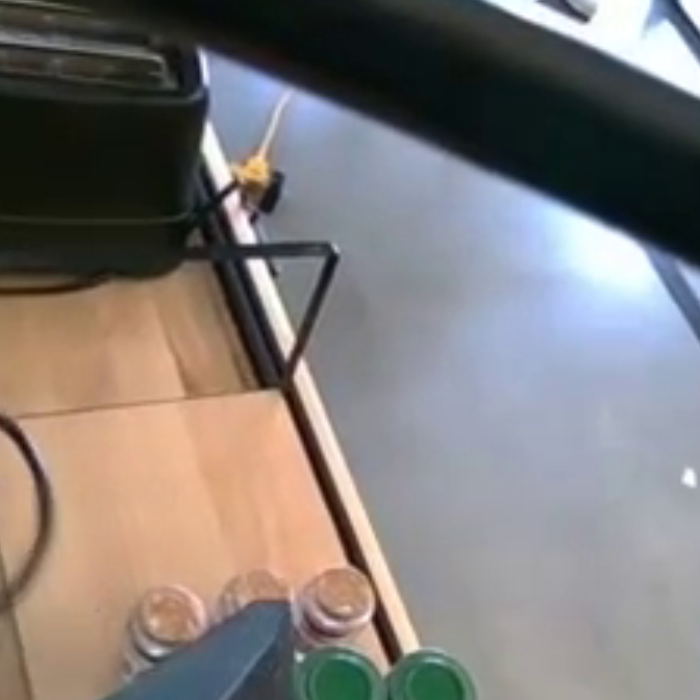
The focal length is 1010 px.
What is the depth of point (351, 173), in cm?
222.6
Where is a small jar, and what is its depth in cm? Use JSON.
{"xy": [167, 620], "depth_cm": 50.2}
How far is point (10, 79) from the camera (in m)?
0.606
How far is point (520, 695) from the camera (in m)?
1.606
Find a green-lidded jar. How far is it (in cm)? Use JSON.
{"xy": [342, 685], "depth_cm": 46.5}
